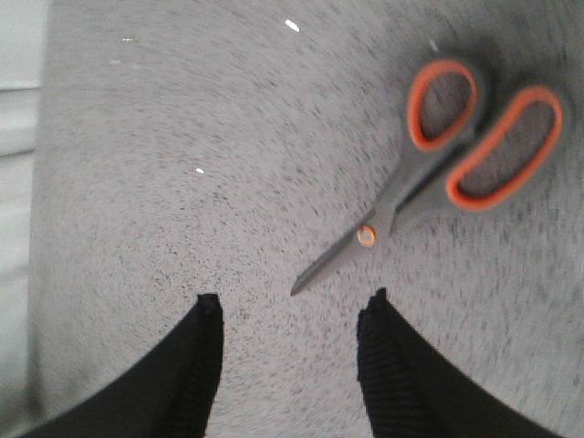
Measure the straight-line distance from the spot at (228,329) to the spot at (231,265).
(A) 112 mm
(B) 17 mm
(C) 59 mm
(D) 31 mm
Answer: (C) 59 mm
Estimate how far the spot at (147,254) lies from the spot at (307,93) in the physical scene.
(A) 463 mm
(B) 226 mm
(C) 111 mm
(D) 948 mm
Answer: (B) 226 mm
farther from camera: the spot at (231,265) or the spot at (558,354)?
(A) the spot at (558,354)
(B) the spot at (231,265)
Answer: (B) the spot at (231,265)
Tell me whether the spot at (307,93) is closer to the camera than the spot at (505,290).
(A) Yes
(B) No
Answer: (B) No
